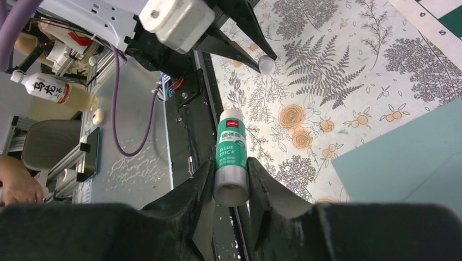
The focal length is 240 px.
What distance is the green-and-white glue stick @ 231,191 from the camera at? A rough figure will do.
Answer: 0.12 meters
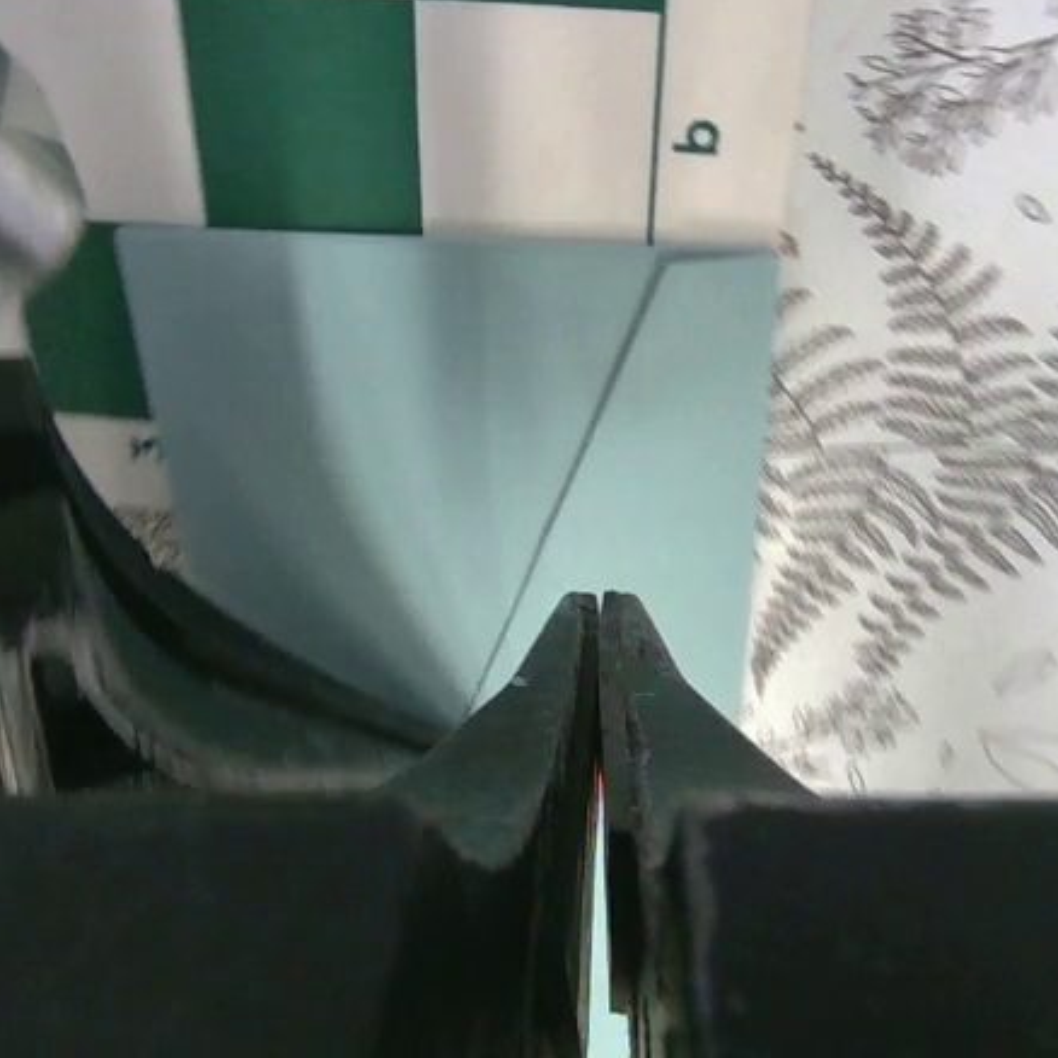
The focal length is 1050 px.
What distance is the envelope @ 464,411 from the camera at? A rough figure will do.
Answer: 0.18 meters
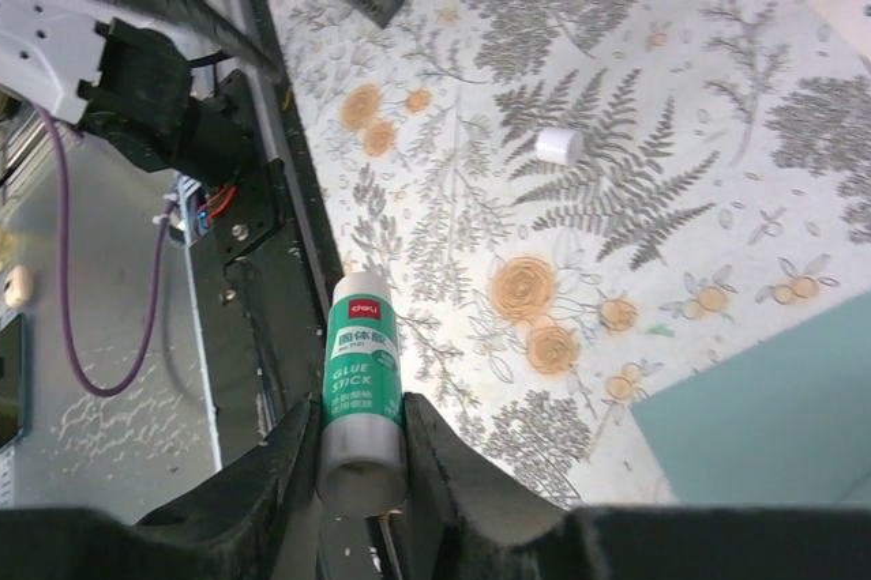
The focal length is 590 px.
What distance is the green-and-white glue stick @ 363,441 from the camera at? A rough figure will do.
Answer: 0.12 meters
